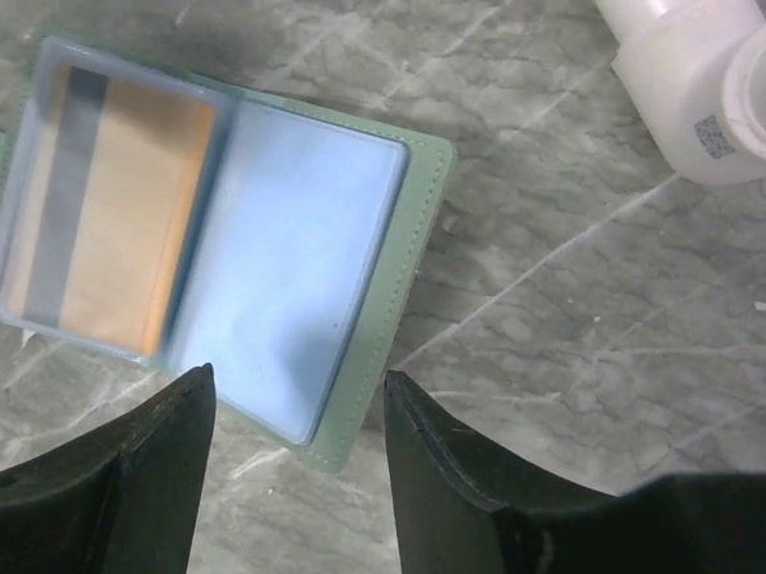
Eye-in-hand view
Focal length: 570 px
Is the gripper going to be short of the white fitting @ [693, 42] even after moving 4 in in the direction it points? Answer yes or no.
no

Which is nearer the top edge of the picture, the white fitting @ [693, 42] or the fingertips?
the white fitting @ [693, 42]

